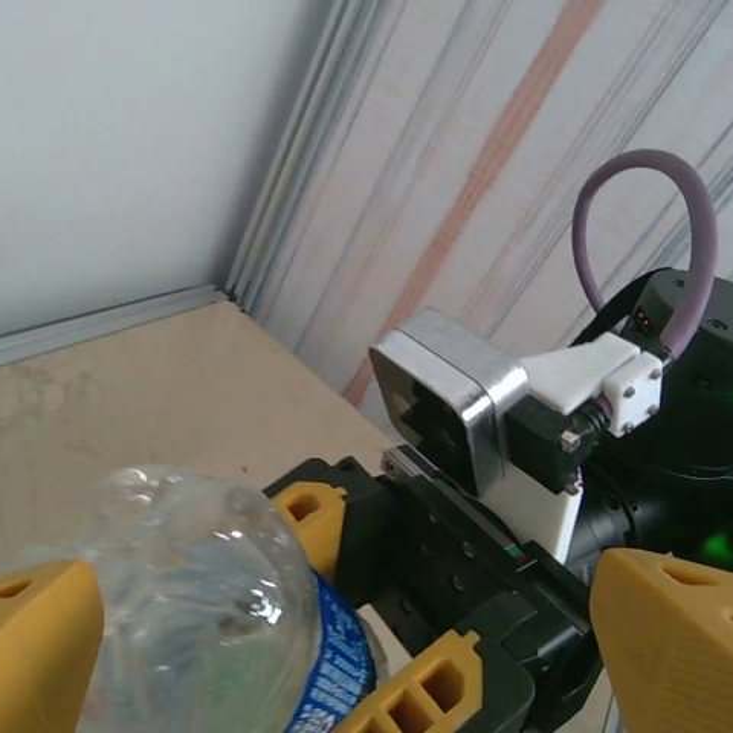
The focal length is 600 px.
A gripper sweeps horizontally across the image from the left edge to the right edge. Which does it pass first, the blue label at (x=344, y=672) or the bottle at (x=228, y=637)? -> the bottle
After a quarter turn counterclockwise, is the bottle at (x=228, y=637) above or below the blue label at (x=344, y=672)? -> below
